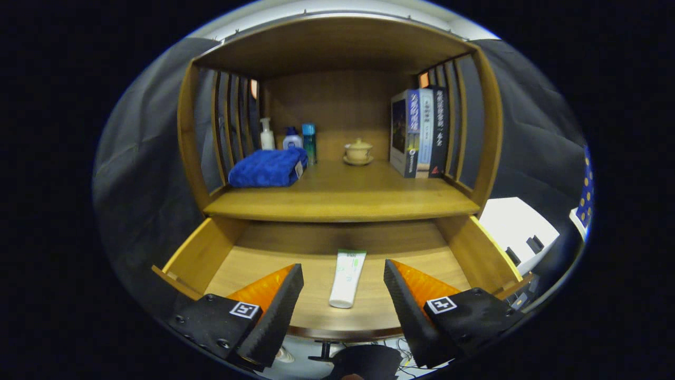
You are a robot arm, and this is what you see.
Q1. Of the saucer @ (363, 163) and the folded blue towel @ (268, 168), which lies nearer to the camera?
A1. The folded blue towel is nearer.

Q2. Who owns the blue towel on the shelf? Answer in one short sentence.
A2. I can't tell who owns it from the photo.

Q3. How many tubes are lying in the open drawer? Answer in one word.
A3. One

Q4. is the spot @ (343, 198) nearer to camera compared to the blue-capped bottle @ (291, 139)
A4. Yes.

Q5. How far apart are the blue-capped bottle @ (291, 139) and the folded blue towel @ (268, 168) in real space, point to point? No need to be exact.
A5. Close to 22 centimeters.

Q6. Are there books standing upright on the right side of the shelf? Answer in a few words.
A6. Yes, there are.

